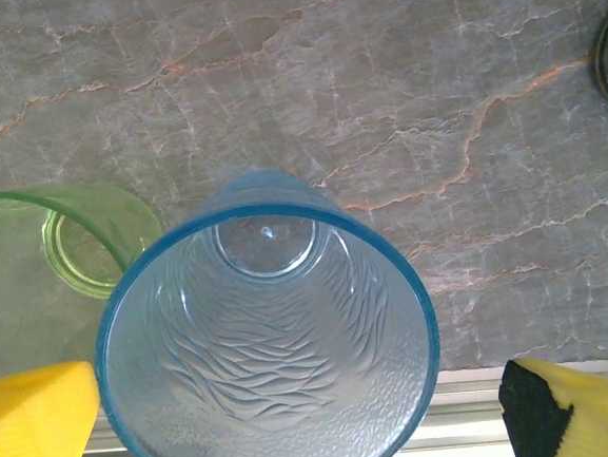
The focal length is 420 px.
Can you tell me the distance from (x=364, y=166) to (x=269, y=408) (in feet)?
0.476

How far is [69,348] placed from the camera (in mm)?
240

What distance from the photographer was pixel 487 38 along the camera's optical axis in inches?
8.65

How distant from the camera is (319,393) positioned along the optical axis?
0.126 metres

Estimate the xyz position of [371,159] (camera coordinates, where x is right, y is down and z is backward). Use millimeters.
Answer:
(37, -38, -230)

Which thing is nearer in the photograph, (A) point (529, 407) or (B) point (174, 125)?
(A) point (529, 407)

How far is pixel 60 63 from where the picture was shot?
202 mm

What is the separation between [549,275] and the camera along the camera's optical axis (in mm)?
259

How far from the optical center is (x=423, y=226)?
0.243 m

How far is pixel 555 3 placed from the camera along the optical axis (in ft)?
0.718

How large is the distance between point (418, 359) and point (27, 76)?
222 millimetres

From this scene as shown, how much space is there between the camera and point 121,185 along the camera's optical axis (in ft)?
0.721

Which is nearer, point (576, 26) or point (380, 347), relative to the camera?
point (380, 347)

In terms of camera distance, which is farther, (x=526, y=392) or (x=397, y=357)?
(x=397, y=357)

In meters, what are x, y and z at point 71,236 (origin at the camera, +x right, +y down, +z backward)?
(-0.127, 0.005, -0.221)

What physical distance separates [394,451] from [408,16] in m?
0.199

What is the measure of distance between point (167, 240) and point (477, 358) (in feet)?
0.792
